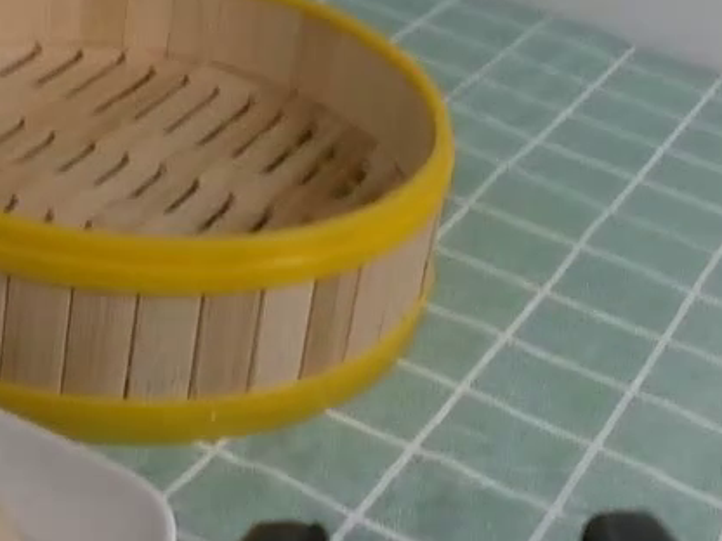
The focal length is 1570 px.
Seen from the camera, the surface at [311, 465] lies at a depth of 47.8 cm.
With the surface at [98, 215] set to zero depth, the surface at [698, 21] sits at 27.9 cm.
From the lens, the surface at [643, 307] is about 59.4 cm away.
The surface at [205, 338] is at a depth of 46.0 cm.
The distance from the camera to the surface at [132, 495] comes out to 41.3 cm.
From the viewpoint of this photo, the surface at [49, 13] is 62.4 cm away.
